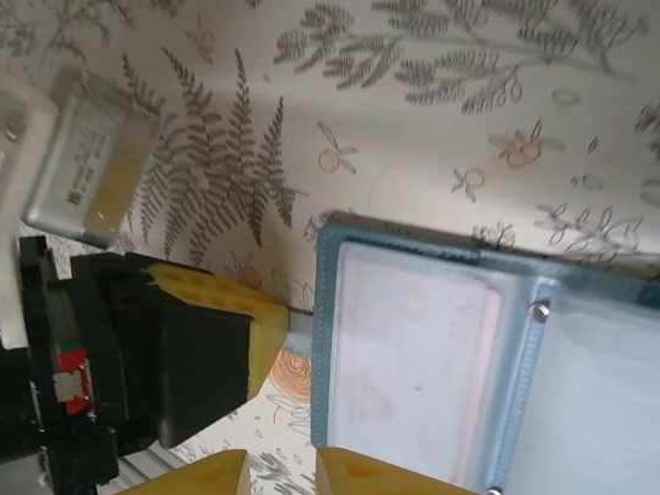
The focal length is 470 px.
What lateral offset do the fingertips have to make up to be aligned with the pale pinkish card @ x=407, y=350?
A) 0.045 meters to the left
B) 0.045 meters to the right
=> B
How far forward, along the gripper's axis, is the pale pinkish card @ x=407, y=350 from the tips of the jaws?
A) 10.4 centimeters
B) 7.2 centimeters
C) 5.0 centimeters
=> B
